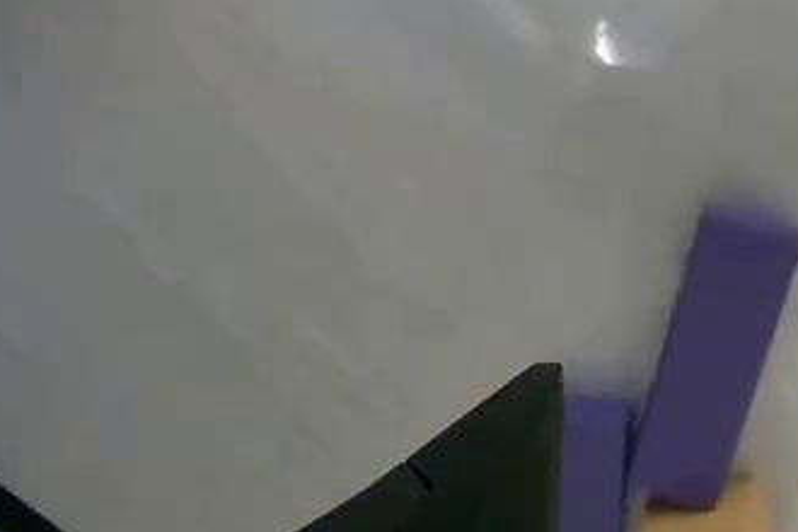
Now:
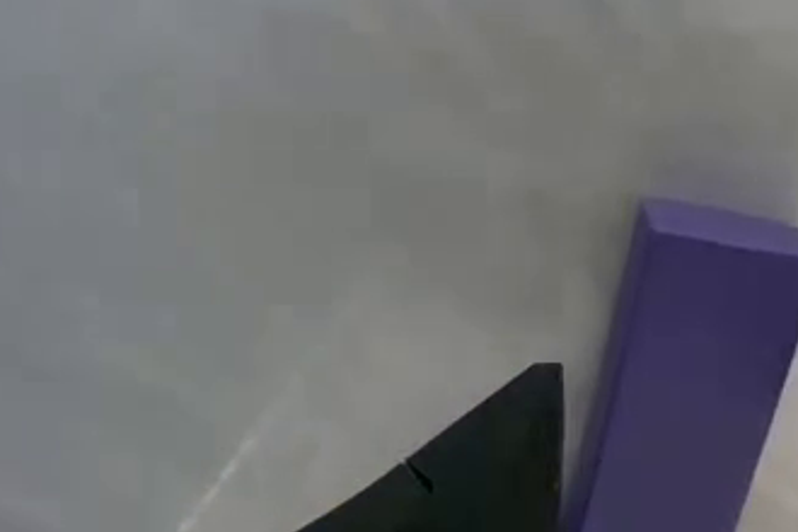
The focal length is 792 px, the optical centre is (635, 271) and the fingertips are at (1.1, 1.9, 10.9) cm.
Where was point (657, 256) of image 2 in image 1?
[702, 236]
